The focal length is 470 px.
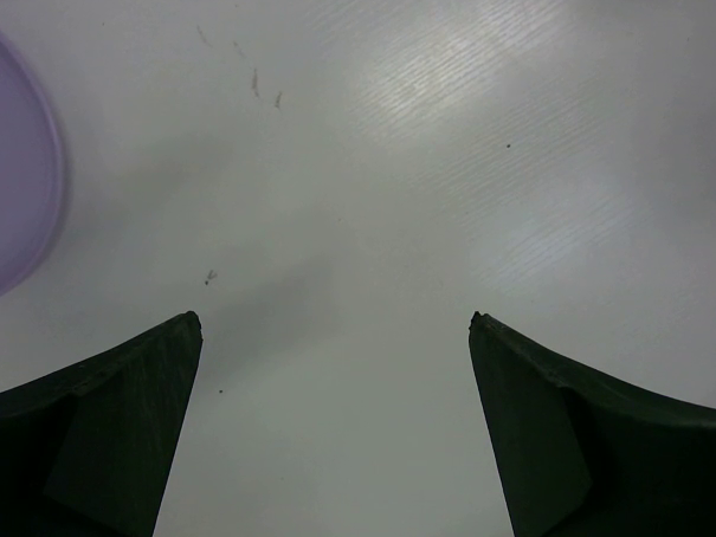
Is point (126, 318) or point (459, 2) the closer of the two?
point (459, 2)

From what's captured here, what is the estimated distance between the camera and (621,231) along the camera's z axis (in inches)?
13.22

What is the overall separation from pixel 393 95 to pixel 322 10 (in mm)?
66

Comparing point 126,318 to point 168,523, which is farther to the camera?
point 168,523

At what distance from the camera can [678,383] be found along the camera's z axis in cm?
37.8

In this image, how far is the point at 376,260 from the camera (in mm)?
324

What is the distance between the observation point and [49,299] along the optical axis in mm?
308

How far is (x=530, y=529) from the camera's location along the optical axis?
0.101m

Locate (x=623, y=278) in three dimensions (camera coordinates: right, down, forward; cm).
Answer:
(19.9, 0.8, 34.6)

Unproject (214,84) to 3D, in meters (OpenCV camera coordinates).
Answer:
(-0.088, -0.113, 0.282)

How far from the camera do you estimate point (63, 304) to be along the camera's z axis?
12.20 inches

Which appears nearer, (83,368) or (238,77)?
(83,368)

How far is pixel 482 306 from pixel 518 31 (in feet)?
0.609

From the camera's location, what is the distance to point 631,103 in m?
0.311

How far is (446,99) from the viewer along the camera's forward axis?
11.75 inches

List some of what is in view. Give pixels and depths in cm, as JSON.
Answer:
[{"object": "plate", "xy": [7, 174], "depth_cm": 28.1}]

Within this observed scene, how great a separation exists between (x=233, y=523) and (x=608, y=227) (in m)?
0.370

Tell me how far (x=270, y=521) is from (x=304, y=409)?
4.22 inches
